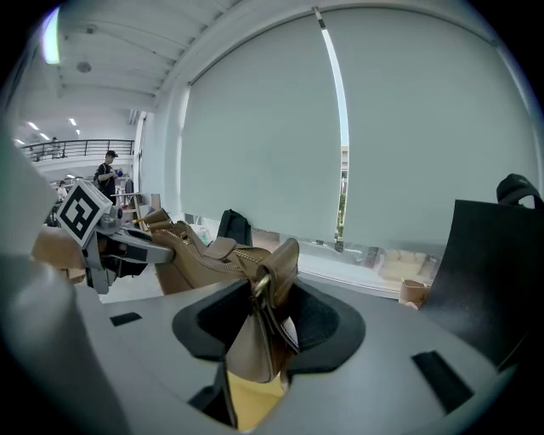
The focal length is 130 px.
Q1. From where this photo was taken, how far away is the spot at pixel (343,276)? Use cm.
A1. 79.9 centimeters

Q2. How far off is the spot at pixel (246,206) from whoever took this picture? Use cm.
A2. 90.3 centimeters

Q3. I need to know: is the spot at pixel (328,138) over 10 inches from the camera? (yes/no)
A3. Yes

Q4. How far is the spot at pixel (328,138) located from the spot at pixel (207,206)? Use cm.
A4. 109.9 centimeters

